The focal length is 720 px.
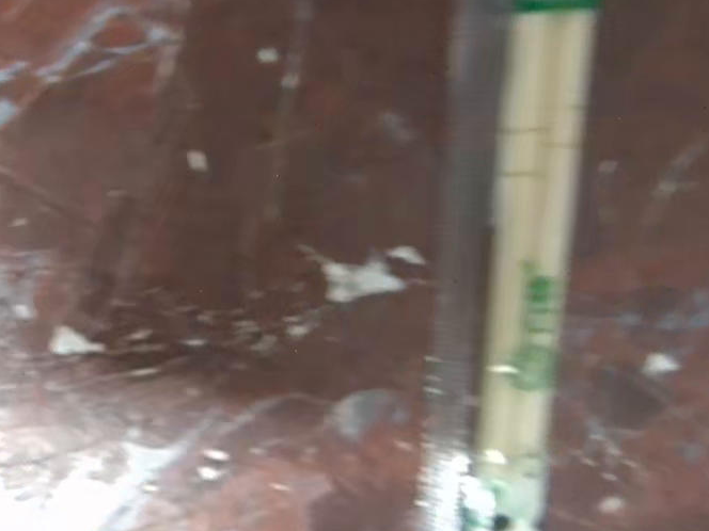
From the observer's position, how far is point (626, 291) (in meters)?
0.142

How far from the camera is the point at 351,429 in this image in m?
0.135

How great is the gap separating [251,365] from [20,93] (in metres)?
0.058

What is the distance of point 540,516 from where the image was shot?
0.149m

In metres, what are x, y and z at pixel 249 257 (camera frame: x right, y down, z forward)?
(-0.018, -0.001, 0.122)

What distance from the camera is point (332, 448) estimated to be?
0.442 feet

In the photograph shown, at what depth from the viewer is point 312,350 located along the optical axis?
0.423 feet

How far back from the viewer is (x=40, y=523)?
0.405 ft

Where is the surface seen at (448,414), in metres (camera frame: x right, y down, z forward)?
(0.014, 0.024, 0.138)

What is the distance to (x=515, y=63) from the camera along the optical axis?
0.404 ft

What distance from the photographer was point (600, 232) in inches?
5.42

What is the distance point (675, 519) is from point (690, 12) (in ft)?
0.269

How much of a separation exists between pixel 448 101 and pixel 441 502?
6.6 centimetres

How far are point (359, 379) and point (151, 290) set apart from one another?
3.9 centimetres

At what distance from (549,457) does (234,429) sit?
0.181 ft

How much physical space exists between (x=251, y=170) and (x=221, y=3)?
2.5cm

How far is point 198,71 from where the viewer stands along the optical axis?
0.367 feet

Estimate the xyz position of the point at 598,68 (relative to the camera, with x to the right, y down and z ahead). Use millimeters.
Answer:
(34, -28, 130)
